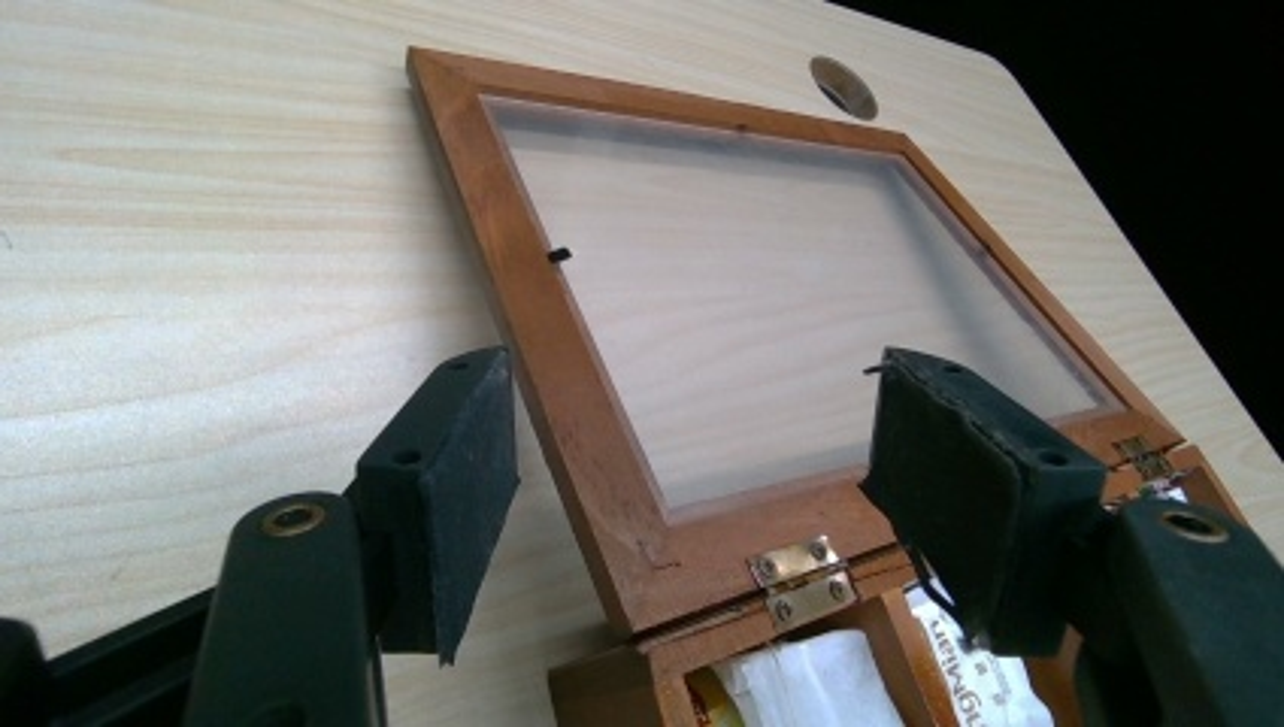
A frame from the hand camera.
1. Tell me how wide the brass hinge at column 800, row 570 is. Report lengths in cm.
1.5
